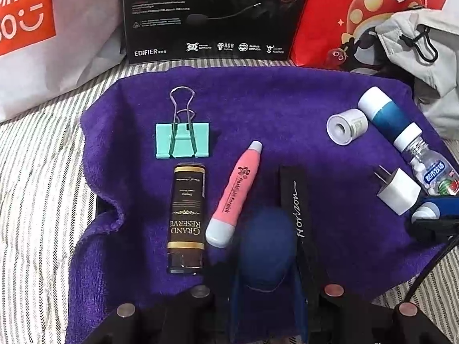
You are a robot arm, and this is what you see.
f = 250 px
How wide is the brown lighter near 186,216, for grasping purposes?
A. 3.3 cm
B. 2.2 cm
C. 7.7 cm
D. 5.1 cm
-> B. 2.2 cm
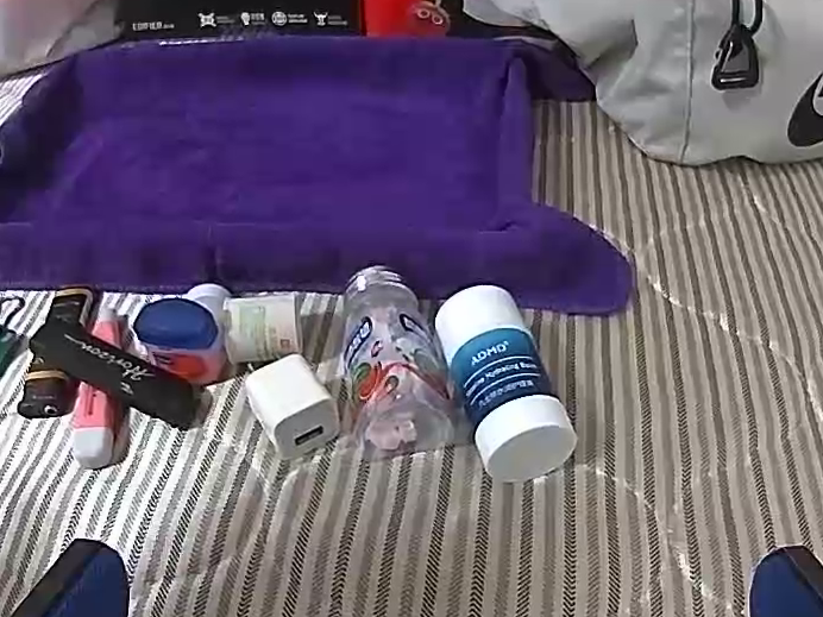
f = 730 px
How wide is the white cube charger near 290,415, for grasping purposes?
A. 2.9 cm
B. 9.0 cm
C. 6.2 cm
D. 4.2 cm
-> A. 2.9 cm
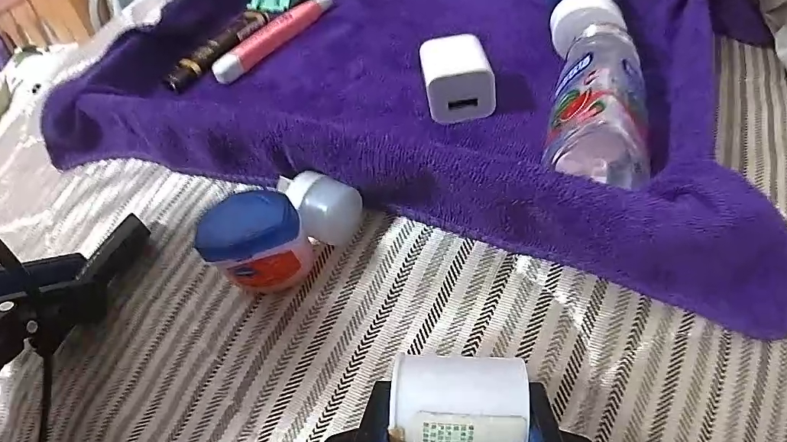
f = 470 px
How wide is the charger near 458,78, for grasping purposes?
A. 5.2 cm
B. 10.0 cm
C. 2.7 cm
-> C. 2.7 cm
